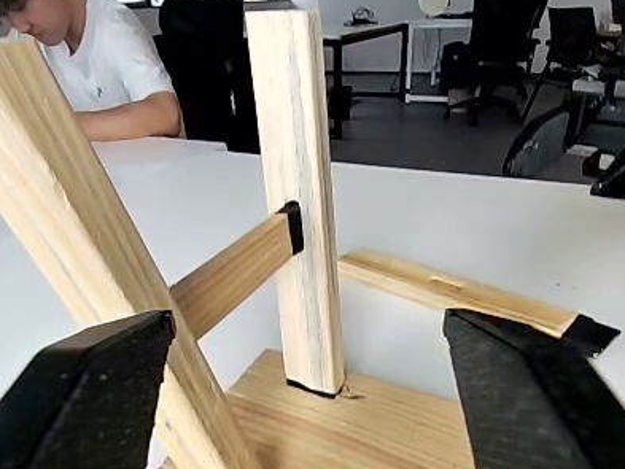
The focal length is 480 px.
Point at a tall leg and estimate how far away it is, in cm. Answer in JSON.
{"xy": [285, 37], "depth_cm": 19.7}
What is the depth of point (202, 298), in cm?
18.0
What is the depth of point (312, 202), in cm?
23.7
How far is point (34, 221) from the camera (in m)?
0.14
